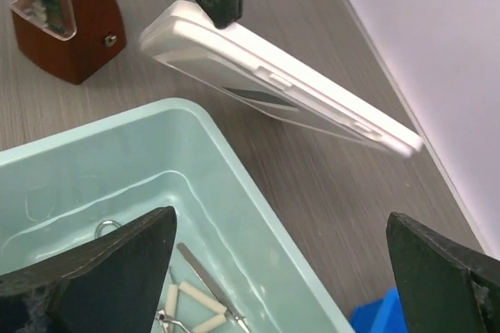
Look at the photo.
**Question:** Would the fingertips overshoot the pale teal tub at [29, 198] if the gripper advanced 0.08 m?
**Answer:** No.

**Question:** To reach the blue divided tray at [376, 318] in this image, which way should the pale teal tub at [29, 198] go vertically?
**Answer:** Down.

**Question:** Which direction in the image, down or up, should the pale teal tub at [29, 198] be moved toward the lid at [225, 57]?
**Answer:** Up.

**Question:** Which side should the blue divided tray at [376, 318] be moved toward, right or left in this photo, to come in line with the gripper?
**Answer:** Left.

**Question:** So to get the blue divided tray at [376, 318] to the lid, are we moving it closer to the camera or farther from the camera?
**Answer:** Closer.

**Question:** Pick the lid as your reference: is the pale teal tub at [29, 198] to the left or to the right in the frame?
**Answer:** Left.

